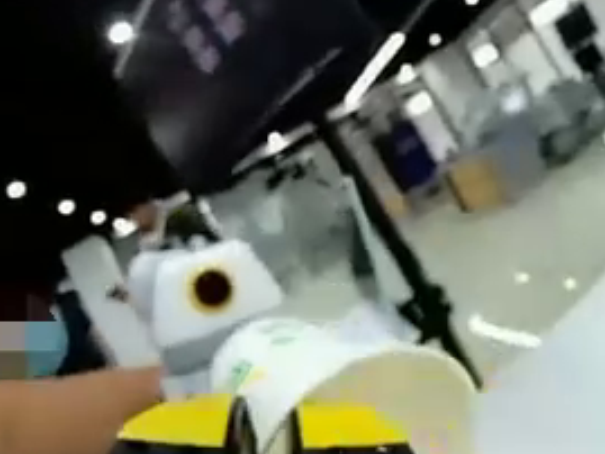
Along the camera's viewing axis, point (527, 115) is 5.13 m out.
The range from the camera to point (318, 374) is 0.14 m.
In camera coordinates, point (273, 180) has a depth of 6.58 m.
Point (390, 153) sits 6.26 m from the camera.
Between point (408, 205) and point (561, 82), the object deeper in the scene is point (408, 205).
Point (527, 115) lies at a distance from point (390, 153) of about 1.92 m.
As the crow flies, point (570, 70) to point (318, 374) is 5.93 m.
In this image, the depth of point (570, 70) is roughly 4.80 m.
